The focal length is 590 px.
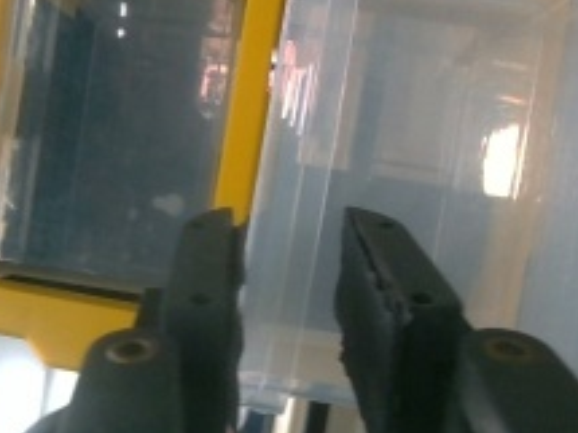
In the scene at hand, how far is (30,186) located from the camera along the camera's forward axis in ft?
0.66

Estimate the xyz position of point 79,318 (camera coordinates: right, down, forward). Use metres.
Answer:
(-0.070, 0.034, 0.187)

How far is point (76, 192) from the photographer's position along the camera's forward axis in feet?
0.66

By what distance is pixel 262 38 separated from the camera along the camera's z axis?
0.20 m

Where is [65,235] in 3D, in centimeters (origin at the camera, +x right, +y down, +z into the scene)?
(-7.9, 0.7, 19.9)

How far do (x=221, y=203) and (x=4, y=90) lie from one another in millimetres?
86

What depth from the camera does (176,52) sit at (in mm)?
207

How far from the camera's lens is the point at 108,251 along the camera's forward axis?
0.650 feet

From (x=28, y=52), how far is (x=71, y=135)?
34 mm

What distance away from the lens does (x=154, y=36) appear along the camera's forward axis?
20.7cm

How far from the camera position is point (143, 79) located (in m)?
0.21

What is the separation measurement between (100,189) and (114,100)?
0.03 m

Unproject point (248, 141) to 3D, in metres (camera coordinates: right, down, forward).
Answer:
(-0.014, -0.025, 0.196)

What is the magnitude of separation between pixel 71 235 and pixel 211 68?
3.03 inches

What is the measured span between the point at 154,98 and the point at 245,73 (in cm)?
3.5

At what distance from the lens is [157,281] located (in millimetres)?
196

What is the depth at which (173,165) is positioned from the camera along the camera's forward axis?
0.664 ft
